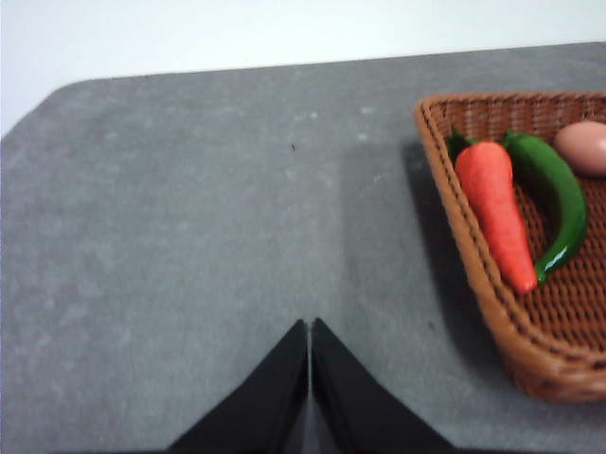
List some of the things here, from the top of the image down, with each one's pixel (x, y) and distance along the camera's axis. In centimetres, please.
brown egg: [582, 145], 35.1 cm
red carrot: [484, 169], 31.9 cm
brown wicker basket: [551, 339], 18.9 cm

